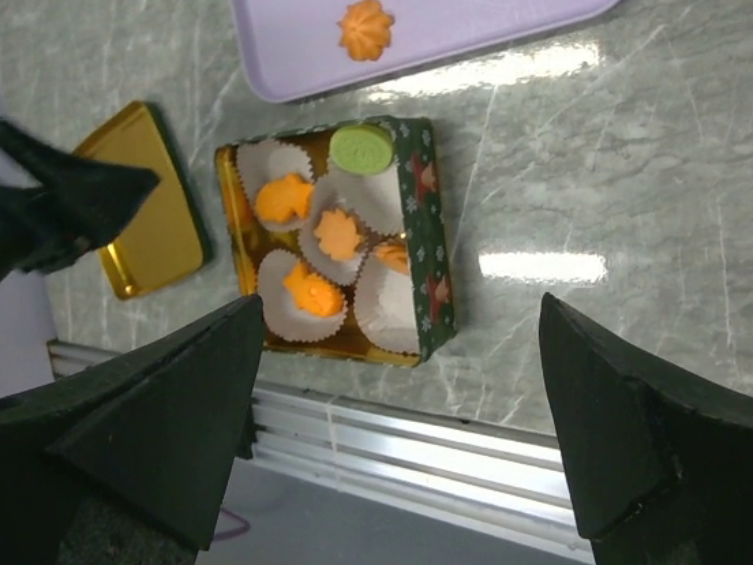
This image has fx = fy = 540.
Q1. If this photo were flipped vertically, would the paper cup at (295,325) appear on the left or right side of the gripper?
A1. left

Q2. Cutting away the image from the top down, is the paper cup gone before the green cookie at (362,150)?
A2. no

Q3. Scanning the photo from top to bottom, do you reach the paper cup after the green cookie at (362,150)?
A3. yes

